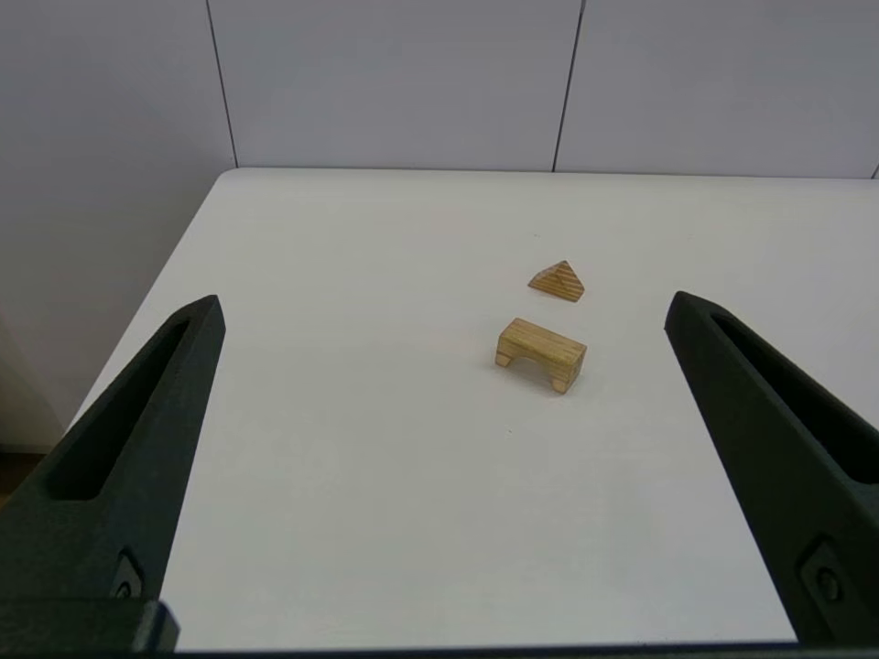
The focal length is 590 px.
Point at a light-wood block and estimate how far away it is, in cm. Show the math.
Position in the image: (530, 341)
Opposite edges: (499, 337), (578, 371)
Apparent span = √((578 − 499)² + (371 − 337)²) = 86 px
Actual span ≈ 6.4 cm
Depth = focal length × actual span / apparent span = 590 × 6.4 / 86 = 43.9 cm
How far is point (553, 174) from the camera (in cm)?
72.7
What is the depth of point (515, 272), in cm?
56.7
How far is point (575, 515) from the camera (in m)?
0.369
